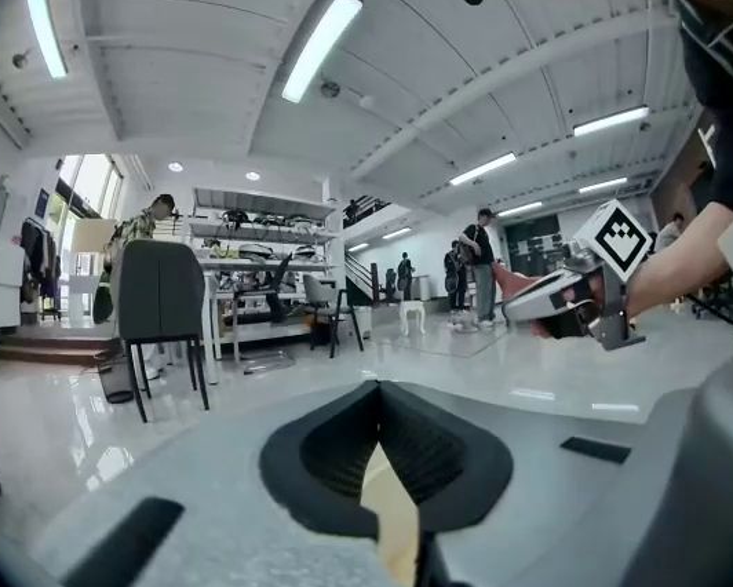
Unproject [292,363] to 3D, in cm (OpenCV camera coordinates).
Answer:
(-63.5, 60.4, 172.0)

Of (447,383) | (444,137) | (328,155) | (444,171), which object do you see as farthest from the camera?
(444,171)

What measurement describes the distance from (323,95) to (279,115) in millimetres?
924

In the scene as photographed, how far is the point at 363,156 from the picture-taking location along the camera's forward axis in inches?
121.82

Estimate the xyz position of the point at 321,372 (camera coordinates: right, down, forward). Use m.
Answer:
(-0.333, 0.590, 1.493)

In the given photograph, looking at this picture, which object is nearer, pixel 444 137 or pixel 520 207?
pixel 444 137

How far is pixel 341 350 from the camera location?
2.138 metres

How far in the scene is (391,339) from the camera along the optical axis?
2493mm

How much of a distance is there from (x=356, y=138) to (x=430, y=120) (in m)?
1.135

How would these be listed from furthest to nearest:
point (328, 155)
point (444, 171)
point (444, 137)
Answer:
point (444, 171), point (328, 155), point (444, 137)

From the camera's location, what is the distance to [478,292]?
2.667m

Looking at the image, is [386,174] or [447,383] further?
[386,174]

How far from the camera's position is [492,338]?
1971mm

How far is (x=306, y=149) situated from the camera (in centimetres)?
279.6

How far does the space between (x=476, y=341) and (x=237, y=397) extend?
6.818 ft

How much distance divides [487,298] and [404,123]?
2.691 meters

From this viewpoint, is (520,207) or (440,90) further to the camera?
(520,207)

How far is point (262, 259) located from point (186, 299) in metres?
1.502

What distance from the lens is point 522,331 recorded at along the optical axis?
79.34 inches

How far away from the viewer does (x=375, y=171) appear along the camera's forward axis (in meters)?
3.523

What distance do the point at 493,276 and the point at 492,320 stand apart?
2.051ft

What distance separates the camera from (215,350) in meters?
1.797

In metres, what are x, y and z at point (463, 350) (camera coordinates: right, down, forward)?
(0.856, 0.519, 1.721)
